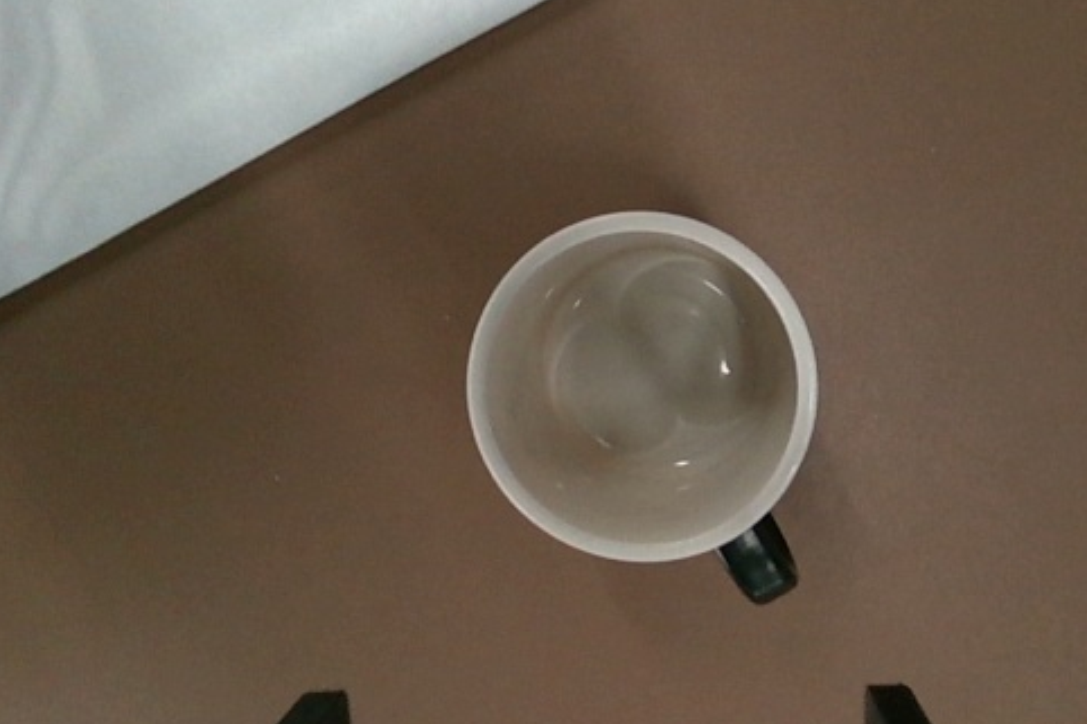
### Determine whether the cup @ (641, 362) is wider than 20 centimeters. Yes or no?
no

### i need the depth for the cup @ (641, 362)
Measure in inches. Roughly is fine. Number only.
13

